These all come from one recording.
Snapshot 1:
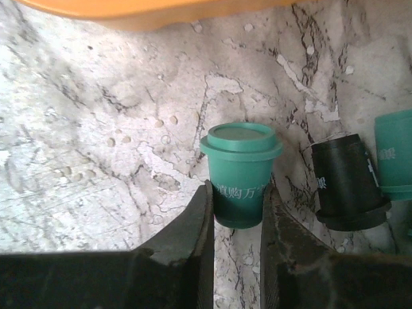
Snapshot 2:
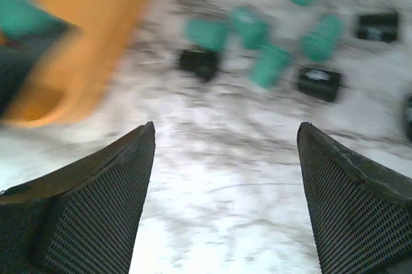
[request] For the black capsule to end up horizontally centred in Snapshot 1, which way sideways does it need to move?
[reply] Left.
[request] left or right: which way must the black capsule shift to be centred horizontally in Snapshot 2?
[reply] Left.
